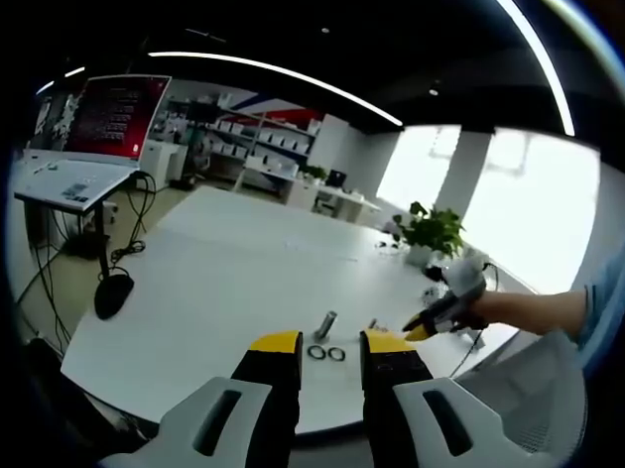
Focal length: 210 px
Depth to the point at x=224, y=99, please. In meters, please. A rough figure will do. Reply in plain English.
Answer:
The point at x=224, y=99 lies at roughly 4.7 meters from the camera.
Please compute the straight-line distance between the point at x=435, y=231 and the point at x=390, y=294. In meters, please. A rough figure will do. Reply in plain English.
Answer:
The distance of the point at x=435, y=231 from the point at x=390, y=294 is about 0.6 meters.
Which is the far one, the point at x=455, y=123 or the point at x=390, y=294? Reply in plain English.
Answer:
Of the point at x=455, y=123 and the point at x=390, y=294, the camera is farther from the point at x=455, y=123.
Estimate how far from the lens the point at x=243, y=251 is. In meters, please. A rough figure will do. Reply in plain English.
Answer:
Relative to the camera, the point at x=243, y=251 sits at a depth of 0.6 meters.
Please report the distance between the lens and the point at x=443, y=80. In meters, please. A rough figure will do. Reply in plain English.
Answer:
The photo places the point at x=443, y=80 at a depth of 2.1 meters.
